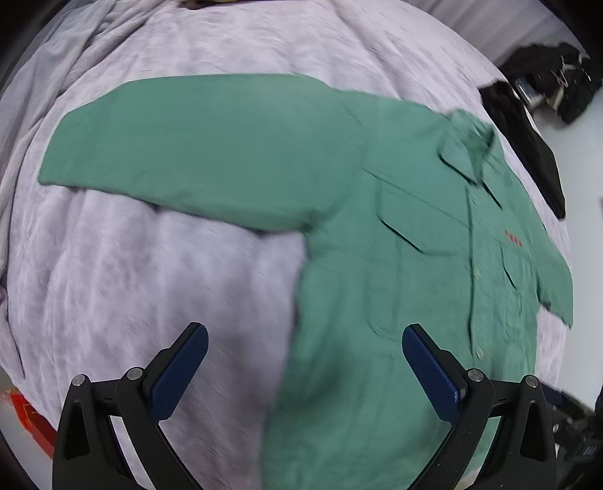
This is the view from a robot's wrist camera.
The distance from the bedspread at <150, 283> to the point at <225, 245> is 0.079m.
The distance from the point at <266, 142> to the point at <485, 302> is 0.342m.
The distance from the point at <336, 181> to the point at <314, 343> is 0.151m.
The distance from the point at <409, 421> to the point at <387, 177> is 0.266m.
